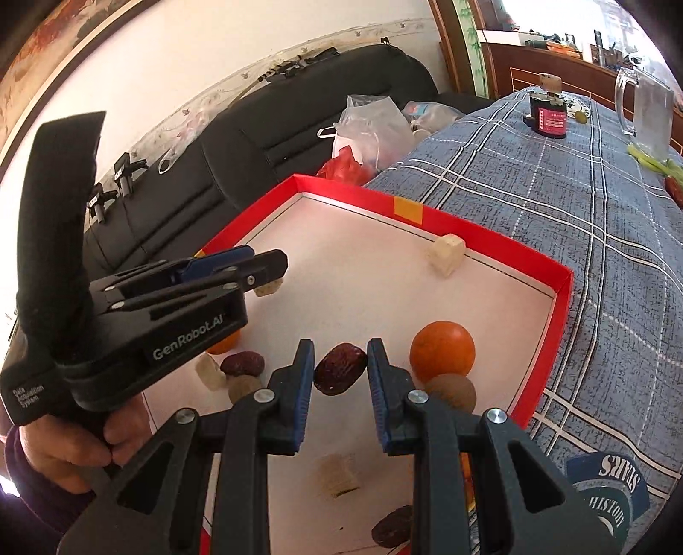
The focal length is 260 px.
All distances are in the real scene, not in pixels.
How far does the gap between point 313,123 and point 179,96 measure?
0.620 metres

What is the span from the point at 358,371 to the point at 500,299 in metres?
0.100

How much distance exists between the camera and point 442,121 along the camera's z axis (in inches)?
28.64

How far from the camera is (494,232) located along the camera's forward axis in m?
0.139

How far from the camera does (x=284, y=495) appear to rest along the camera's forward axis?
0.349 ft

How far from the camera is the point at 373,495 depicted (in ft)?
0.321

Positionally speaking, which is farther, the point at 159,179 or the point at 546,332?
the point at 159,179

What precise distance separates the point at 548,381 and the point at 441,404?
90mm

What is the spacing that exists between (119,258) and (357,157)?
97.3 cm

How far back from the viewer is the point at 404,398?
0.258ft

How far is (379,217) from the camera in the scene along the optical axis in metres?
0.210

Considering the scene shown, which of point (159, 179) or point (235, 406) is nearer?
point (235, 406)

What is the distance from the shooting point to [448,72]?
3.449 ft

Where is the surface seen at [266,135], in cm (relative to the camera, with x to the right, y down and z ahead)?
(-25.8, -52.9, 81.5)

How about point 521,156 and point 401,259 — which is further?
point 521,156

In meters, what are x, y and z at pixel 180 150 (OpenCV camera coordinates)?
(-0.570, -0.477, 0.741)

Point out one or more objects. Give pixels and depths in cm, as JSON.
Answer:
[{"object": "brown round fruit", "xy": [453, 391], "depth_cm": 9.1}, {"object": "dark red date", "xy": [340, 369], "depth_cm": 11.4}]

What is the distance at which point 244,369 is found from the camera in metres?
0.144
